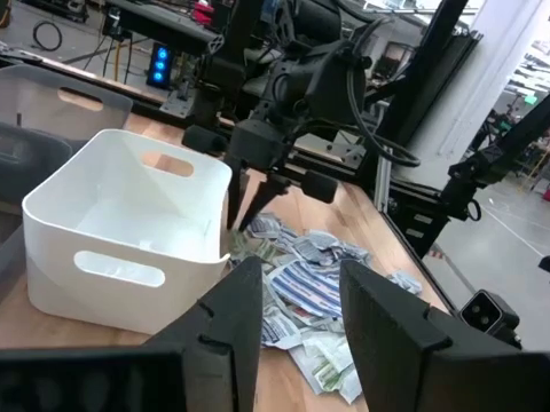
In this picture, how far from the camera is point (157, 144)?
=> 40.3 cm
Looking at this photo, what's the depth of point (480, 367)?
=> 4.7 cm
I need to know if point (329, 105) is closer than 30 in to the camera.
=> Yes
